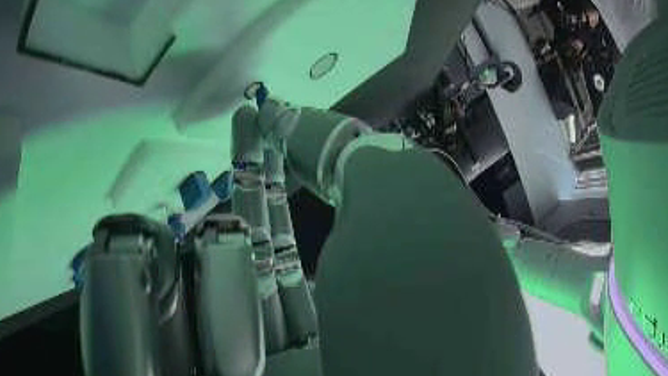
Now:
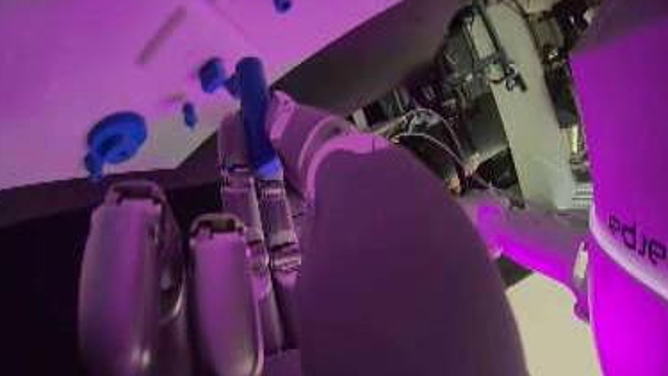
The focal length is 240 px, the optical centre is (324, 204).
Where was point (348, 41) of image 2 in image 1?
[344, 104]
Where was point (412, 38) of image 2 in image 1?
[411, 79]
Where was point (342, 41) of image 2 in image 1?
[338, 106]
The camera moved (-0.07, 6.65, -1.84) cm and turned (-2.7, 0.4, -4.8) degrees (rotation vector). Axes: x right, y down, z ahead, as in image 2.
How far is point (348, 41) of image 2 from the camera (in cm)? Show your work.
Same point in image 1: (344, 104)
Lens distortion: too large to triangulate
Depth by eye ≈ 29.2 cm
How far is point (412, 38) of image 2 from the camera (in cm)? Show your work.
Same point in image 1: (411, 79)
Lens distortion: too large to triangulate
Depth by eye ≈ 36.8 cm
